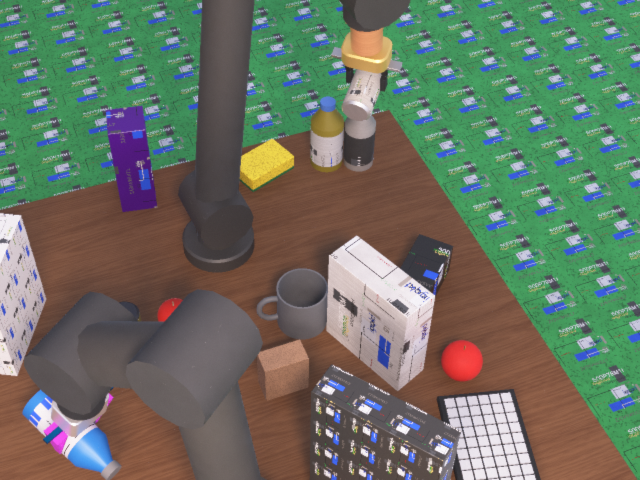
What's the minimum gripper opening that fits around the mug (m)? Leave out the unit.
0.10
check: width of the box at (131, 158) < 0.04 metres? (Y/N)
N
